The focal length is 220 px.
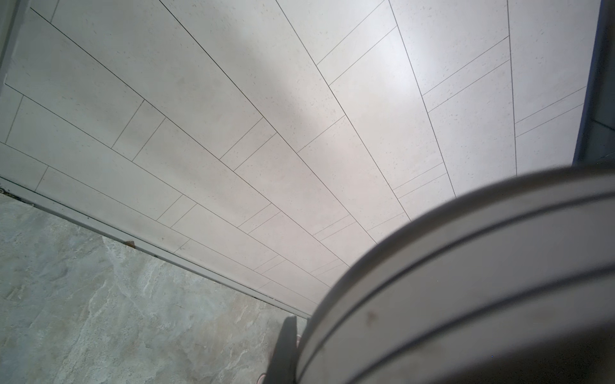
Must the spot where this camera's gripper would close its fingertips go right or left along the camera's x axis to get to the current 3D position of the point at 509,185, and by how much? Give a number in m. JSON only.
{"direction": "right", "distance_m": 0.055}

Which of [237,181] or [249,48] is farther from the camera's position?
[237,181]

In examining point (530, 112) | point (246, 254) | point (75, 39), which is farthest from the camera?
point (246, 254)

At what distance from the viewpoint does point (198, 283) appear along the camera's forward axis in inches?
25.10

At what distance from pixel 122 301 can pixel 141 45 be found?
47.5 centimetres

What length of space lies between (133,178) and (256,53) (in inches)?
14.08

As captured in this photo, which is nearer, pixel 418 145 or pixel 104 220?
pixel 418 145

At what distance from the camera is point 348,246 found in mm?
692

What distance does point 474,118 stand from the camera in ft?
1.378

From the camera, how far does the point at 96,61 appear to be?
324mm

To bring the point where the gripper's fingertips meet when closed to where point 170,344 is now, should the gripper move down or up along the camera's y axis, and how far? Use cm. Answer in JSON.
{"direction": "down", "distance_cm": 25.8}

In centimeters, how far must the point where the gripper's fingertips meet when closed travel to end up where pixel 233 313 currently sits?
67.7

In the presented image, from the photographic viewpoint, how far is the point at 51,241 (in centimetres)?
42.9

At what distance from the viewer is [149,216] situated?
540 millimetres

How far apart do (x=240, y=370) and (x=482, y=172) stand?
0.801m

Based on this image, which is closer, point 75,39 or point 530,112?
point 75,39

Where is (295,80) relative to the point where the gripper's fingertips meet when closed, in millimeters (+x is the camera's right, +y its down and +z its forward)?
(-3, -245, 265)

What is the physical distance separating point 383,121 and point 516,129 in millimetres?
284

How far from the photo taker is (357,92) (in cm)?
37.7

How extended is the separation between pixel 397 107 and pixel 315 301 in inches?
31.62

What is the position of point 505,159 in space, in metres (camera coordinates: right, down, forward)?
(0.476, -0.096, 0.489)

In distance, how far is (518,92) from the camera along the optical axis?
39.0cm

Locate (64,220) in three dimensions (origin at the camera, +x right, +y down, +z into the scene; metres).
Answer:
(-0.500, 0.032, 0.460)

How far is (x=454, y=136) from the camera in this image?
0.444 meters

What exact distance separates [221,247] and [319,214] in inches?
12.20

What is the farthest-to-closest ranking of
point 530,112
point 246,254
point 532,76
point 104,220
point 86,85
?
point 246,254
point 104,220
point 530,112
point 532,76
point 86,85

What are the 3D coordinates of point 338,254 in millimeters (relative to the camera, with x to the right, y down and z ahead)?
(139, 160, 723)
